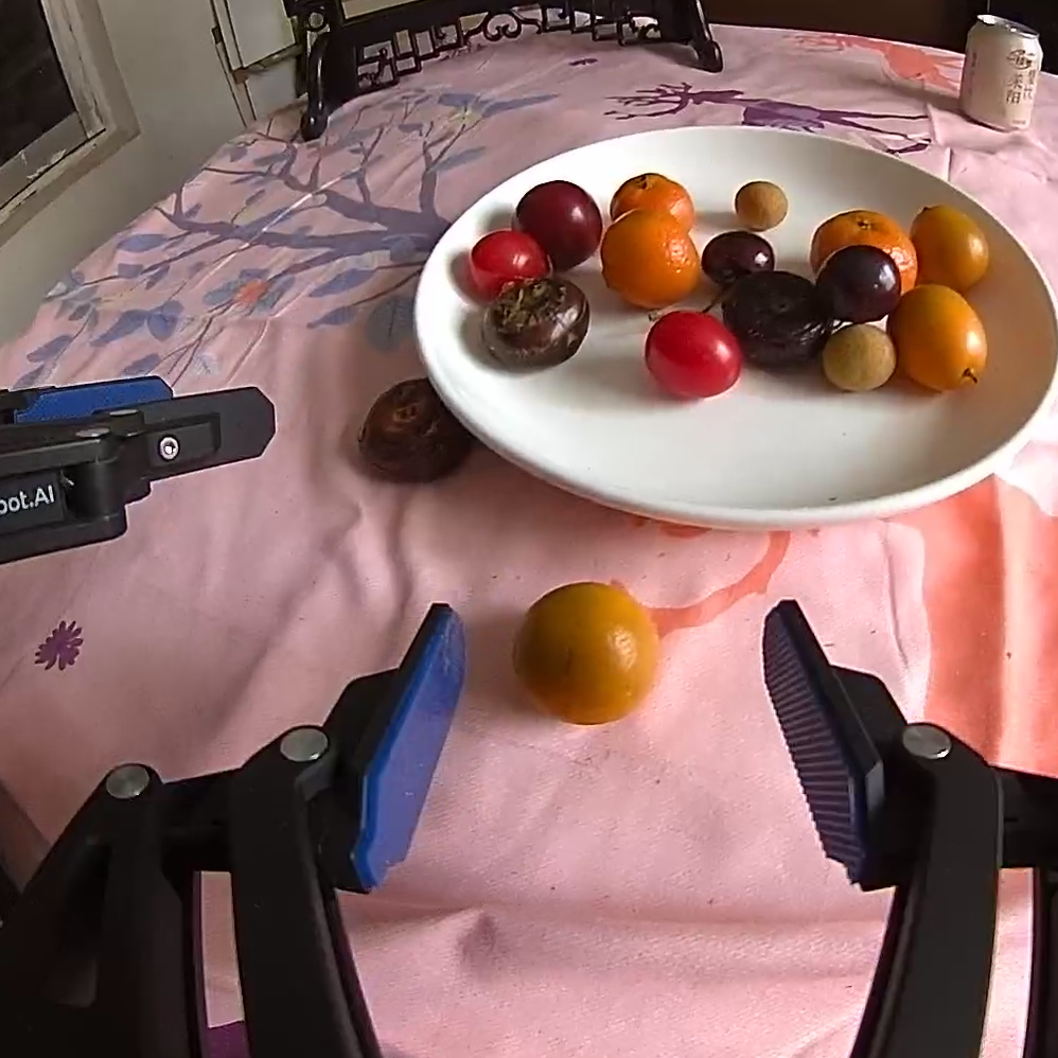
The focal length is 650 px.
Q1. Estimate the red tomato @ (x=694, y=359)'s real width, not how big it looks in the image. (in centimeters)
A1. The real width of the red tomato @ (x=694, y=359) is roughly 3.2 centimeters.

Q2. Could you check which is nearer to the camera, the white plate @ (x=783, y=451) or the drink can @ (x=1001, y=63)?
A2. In the depth comparison of the white plate @ (x=783, y=451) and the drink can @ (x=1001, y=63), the closer one is the white plate.

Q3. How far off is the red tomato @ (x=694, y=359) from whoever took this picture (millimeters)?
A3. The depth of the red tomato @ (x=694, y=359) is 212 millimeters.

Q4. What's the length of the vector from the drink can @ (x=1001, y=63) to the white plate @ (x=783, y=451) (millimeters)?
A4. Going straight from the drink can @ (x=1001, y=63) to the white plate @ (x=783, y=451) covers 420 millimeters.

